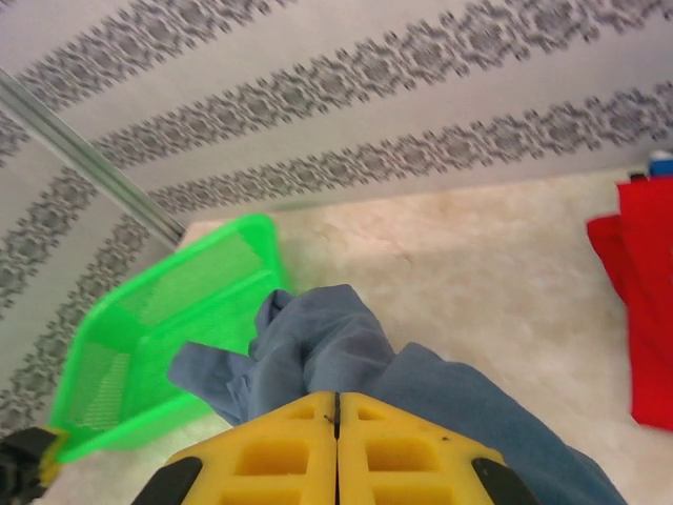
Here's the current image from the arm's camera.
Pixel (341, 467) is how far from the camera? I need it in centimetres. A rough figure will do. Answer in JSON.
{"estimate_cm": 6}
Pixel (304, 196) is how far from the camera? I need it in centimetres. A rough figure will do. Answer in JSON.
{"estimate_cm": 70}
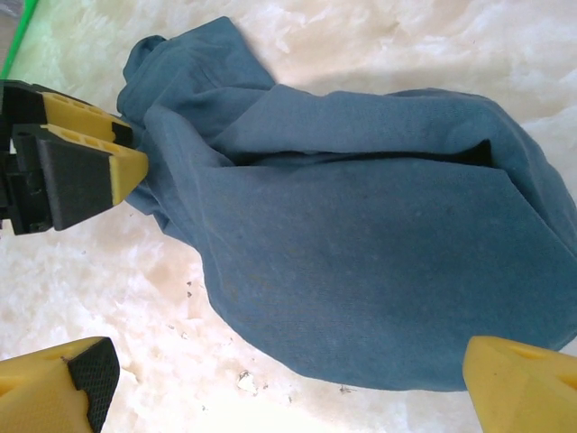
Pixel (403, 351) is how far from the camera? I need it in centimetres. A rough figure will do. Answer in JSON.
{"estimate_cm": 16}
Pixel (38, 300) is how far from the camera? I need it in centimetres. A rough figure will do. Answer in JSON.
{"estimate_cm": 36}
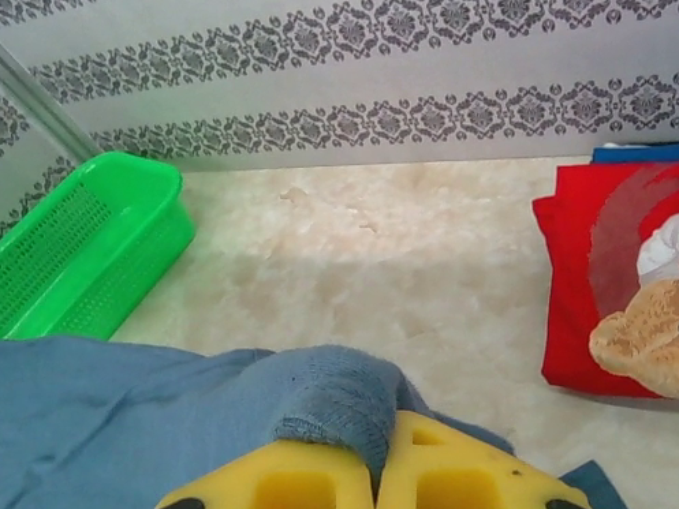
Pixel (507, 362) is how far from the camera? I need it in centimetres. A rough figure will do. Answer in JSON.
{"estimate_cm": 50}
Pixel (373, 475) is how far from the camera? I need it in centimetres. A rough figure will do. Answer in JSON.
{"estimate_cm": 7}
